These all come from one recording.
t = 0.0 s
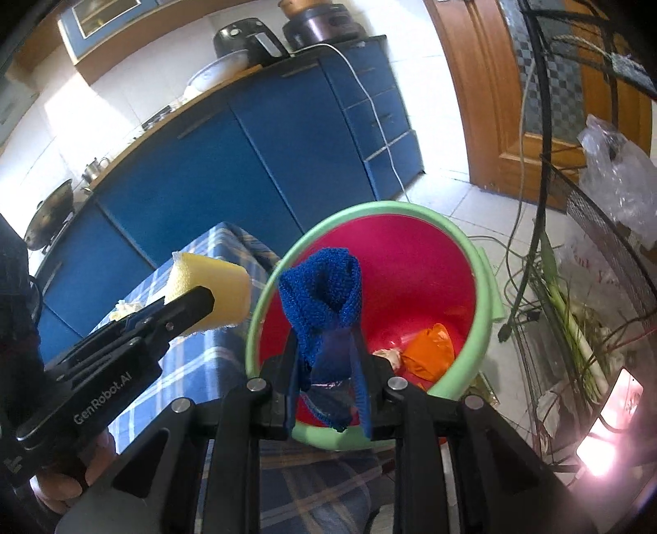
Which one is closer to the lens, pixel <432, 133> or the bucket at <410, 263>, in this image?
bucket at <410, 263>

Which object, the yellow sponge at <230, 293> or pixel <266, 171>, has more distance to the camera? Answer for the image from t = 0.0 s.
pixel <266, 171>

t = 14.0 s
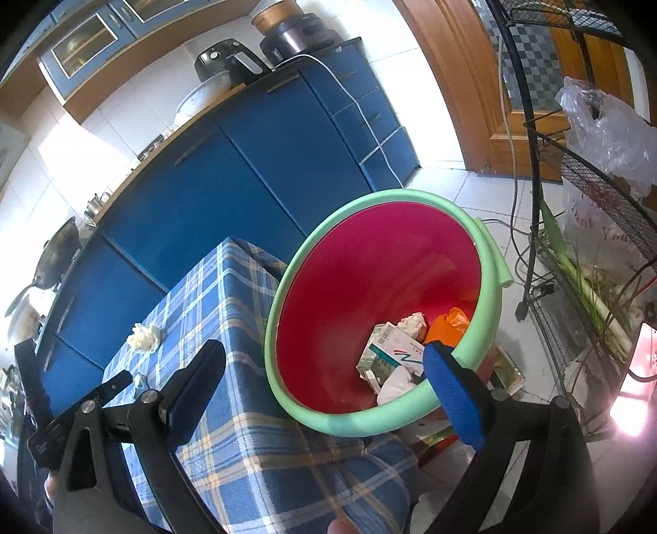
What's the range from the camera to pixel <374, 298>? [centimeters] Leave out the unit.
38.0

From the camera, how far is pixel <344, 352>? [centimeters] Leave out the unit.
36.2

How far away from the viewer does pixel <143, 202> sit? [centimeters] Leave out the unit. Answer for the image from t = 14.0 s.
55.0

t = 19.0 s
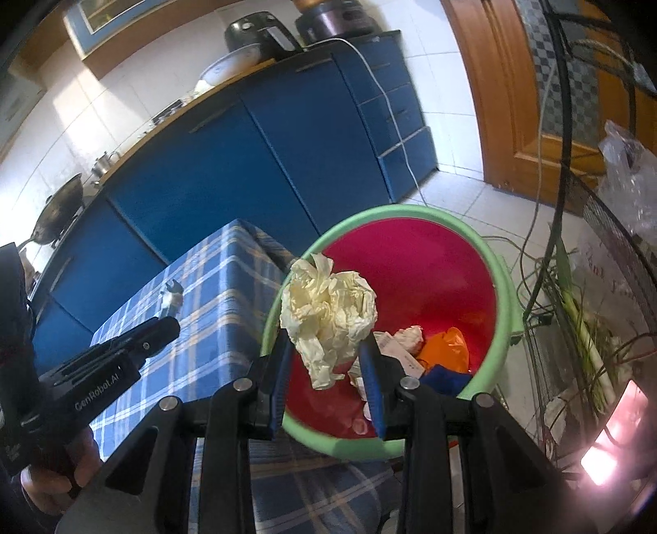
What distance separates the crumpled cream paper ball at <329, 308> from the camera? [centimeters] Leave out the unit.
11.9

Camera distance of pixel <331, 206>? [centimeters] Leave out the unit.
92.3

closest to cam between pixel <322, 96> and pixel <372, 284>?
pixel <372, 284>

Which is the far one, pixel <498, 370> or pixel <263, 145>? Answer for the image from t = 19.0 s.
pixel <263, 145>

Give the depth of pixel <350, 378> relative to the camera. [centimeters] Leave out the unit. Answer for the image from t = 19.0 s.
35.6

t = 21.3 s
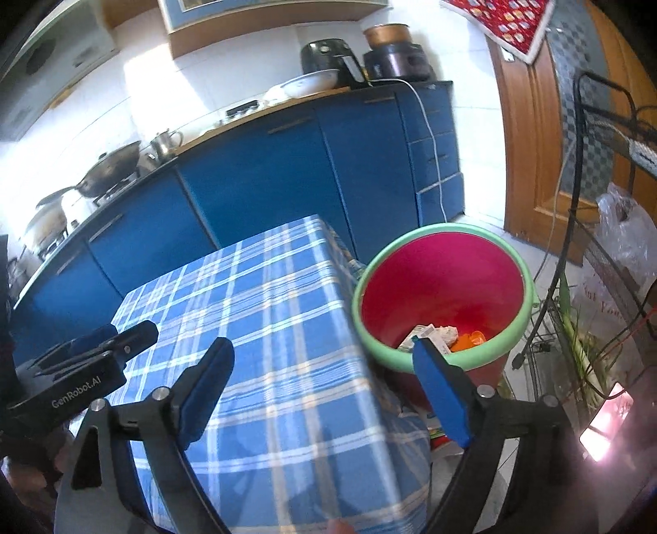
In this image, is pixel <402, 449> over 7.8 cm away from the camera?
yes

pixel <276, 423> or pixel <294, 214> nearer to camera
pixel <276, 423>

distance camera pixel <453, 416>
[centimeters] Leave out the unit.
6.5

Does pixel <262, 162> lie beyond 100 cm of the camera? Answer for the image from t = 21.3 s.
no

